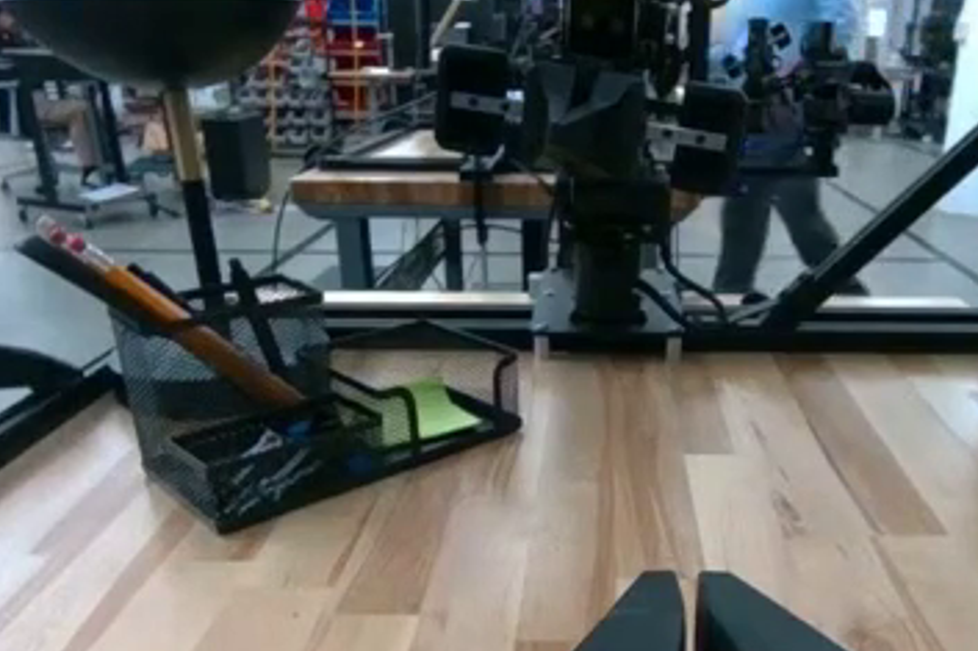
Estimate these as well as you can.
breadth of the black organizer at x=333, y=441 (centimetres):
13
